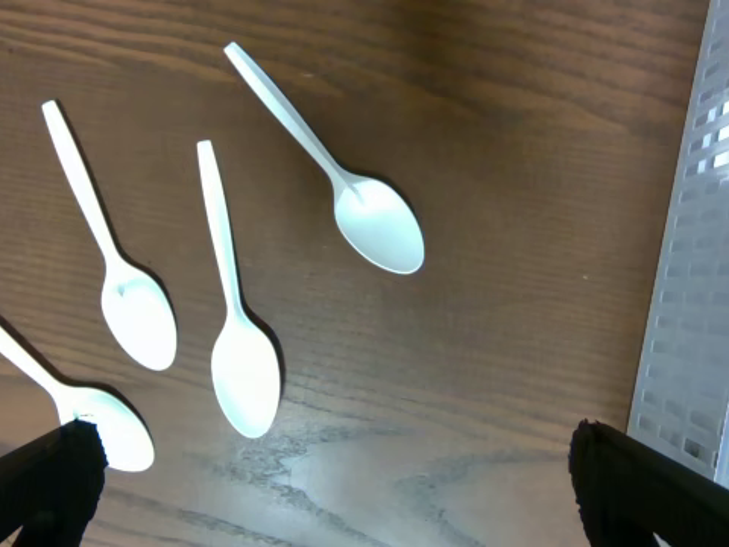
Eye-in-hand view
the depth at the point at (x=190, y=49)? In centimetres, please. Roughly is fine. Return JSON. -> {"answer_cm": 28}
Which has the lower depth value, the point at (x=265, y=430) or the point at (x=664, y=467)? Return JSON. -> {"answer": "point at (x=664, y=467)"}
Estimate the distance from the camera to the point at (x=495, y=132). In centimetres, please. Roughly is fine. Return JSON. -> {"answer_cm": 28}
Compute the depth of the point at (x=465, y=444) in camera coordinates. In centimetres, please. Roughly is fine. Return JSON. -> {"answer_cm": 28}
